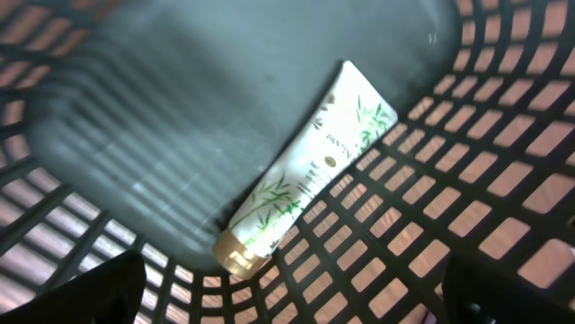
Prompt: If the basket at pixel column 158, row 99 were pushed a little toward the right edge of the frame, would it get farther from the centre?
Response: no

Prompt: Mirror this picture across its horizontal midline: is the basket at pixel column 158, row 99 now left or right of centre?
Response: left

